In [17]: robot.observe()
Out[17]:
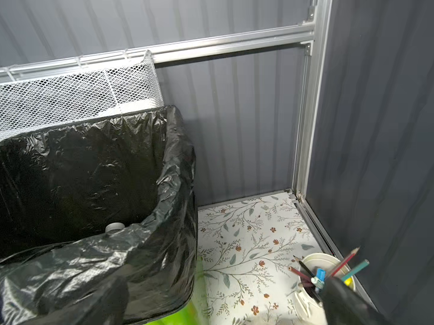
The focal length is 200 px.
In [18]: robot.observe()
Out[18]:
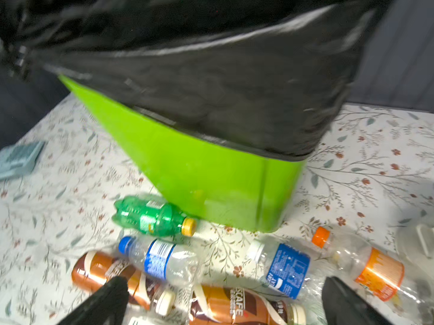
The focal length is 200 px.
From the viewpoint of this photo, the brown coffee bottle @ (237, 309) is 10.6 inches away.
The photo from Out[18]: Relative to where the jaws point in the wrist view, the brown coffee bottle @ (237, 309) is 7.3 inches down.
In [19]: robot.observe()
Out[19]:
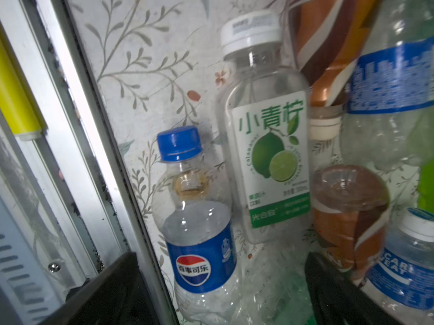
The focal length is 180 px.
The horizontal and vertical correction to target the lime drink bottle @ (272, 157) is 1.5 inches to the right and 1.1 inches up.
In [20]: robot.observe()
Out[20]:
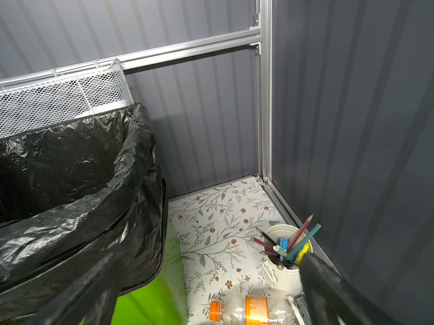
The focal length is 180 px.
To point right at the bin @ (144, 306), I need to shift 3.9 inches to the left and 8.7 inches down.
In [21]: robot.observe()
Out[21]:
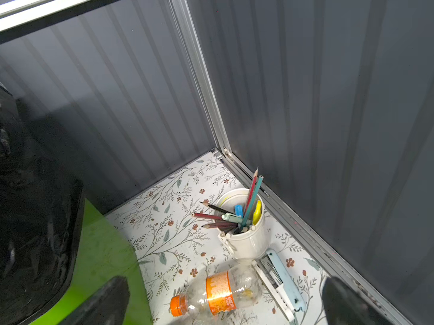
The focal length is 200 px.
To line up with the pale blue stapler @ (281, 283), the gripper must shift right.
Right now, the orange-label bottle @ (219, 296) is 10.6 inches from the gripper tips.
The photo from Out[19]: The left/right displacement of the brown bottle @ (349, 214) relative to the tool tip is 3.9 inches to the right.
